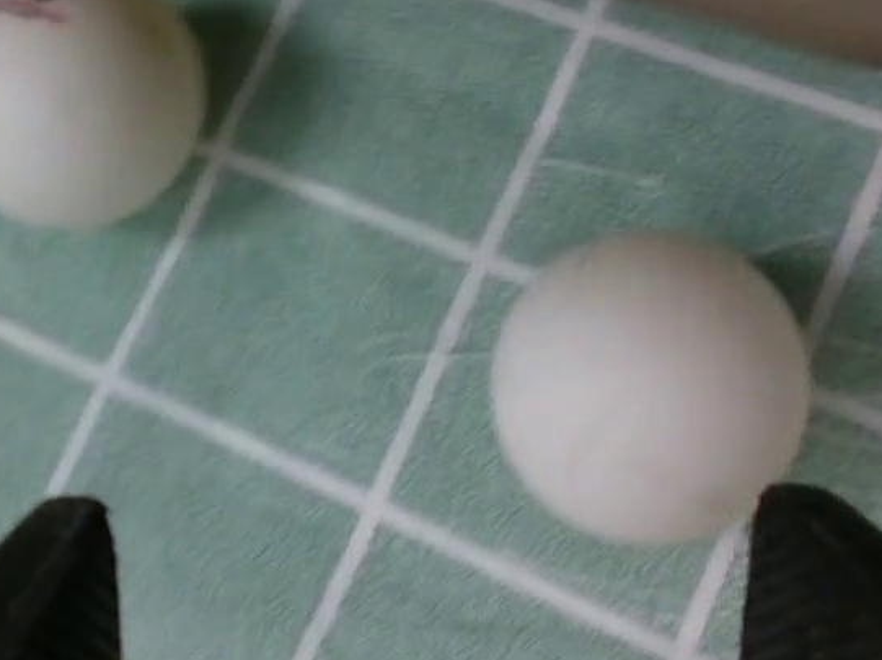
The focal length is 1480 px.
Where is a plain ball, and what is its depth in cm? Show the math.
Position in the image: (651, 352)
Edge pixels: (493, 388), (809, 388)
Size in pixels = 809 - 493 = 316 px
True size ≈ 3.9 cm
Distance = focal length × true size / size in pixels = 1480 × 3.9 / 316 = 18.3 cm
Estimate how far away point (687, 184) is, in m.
0.215
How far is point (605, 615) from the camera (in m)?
0.204
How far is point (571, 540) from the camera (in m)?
0.208
